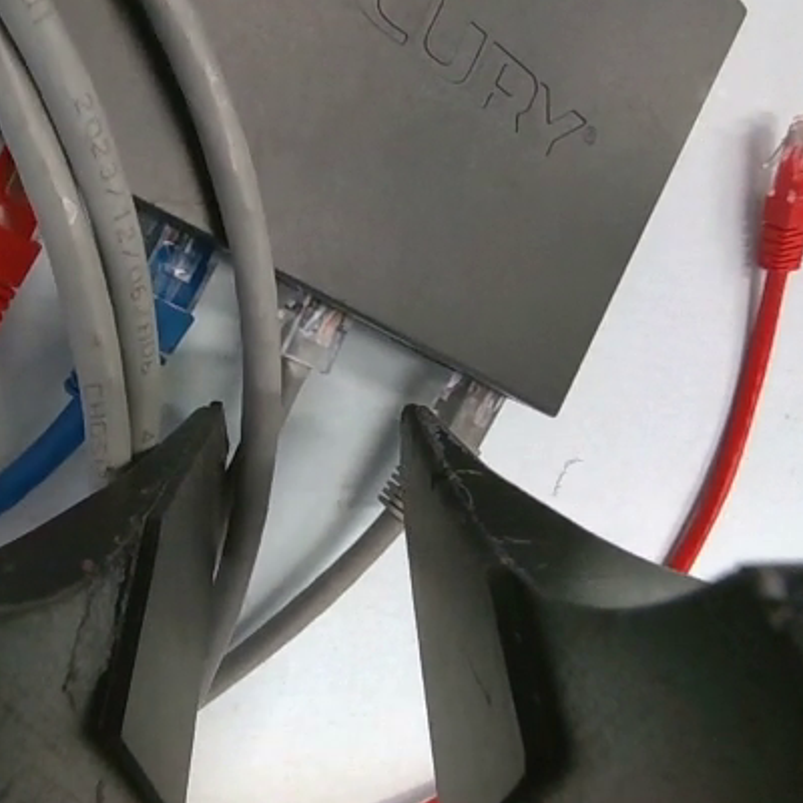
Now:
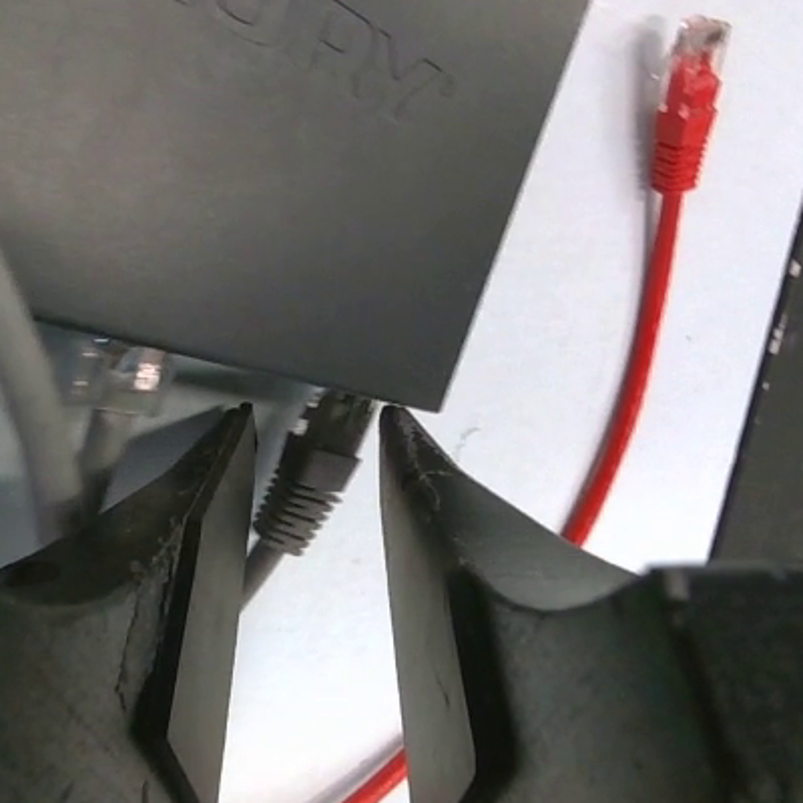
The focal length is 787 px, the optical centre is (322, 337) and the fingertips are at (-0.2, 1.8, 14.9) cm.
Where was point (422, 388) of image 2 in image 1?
[545, 390]
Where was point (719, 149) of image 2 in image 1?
out of view
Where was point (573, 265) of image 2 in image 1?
[680, 324]
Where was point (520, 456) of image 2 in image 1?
[619, 497]
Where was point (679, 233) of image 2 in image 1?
[782, 310]
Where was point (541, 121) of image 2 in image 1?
[665, 174]
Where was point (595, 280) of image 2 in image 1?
[699, 341]
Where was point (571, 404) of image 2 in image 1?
[669, 456]
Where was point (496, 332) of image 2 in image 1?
[605, 372]
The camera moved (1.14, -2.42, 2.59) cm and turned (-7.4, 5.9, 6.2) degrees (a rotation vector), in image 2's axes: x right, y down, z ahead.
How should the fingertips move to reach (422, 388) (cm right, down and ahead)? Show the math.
Match in image 1: (545, 390)
Lens distortion: small
Corrected for the turn = (545, 390) rotated by (7.4, -5.9, -6.2) degrees = (459, 269)
Disparity in y = 269 − 388 = -119 px
Pixels from centre = 269 − 337 = -68 px
Depth = (focal length × move down − pixels from centre × move ahead) ÷ disparity = (787 × (-2.42) − (-68) × 2.59) ÷ (-119) = (-1904.54 − (-176.12)) ÷ (-119) = -1728.42 ÷ (-119) = 14.5 cm
Right of the camera = (x − centre x) × depth ÷ focal length = (422 − 322) × 14.5 ÷ 787 = 1.8 cm
Down from the camera = (y − centre y) × depth ÷ focal length = (388 − 337) × 14.5 ÷ 787 = 0.9 cm
From the fingertips = (right, down, depth) − fingertips = (1.8, 0.9, 14.5) − (-0.2, 1.8, 14.9) = (2.0, -0.9, -0.4) cm
Between the fingers? maybe
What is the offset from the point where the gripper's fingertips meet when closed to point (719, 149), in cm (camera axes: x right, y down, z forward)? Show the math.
Match in image 1: out of view, so can't triangulate
Estimated depth ≈ 23.2 cm
Right of the camera = (x − centre x) × depth ÷ focal length = (719 − 322) × 23.2 ÷ 787 = 11.7 cm
Down from the camera = (y − centre y) × depth ÷ focal length = (149 − 337) × 23.2 ÷ 787 = -5.5 cm
From the fingertips = (right, down, depth) − fingertips = (11.7, -5.5, 23.2) − (-0.2, 1.8, 14.9) = (11.9, -7.3, 8.3) cm
Between the fingers? no
